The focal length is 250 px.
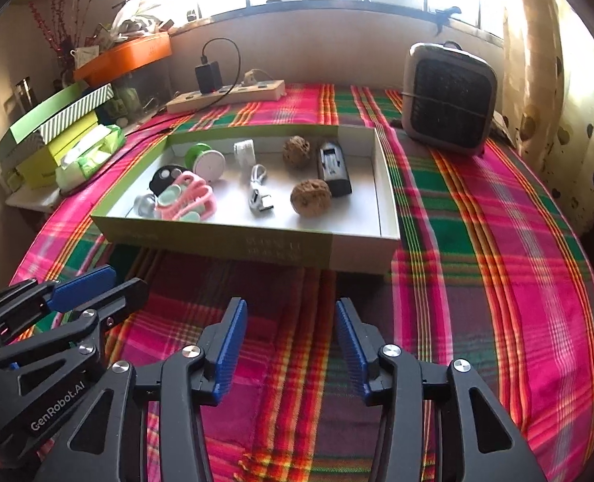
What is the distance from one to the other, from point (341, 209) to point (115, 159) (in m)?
0.377

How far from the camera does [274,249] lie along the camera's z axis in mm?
146

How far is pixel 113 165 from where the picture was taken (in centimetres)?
29.8

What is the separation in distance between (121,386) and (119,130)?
1.473 ft

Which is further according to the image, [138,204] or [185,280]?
[138,204]

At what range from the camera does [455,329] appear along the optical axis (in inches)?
4.77

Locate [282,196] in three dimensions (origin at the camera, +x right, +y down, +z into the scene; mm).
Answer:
(-12, -37, 204)

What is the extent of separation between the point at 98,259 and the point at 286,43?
1.860 ft

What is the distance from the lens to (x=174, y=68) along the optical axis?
0.493 metres

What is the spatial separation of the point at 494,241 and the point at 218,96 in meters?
0.490

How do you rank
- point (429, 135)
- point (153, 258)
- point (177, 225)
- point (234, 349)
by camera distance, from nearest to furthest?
1. point (234, 349)
2. point (177, 225)
3. point (153, 258)
4. point (429, 135)

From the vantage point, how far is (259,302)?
0.144 metres

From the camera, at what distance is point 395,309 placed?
0.135 metres

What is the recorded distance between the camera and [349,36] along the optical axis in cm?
39.4

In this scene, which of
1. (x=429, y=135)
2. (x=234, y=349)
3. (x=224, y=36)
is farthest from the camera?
(x=224, y=36)

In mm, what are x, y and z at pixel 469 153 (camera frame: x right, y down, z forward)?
(215, -108, 236)

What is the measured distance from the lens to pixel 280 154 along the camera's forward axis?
250mm

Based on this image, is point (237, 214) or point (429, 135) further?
point (429, 135)

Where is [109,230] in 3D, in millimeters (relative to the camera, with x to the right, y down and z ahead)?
(-163, -10, 168)

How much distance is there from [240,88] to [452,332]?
0.499 metres

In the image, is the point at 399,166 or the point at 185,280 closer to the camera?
the point at 185,280

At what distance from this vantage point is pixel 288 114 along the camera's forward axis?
336mm

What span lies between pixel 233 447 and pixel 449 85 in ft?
1.175
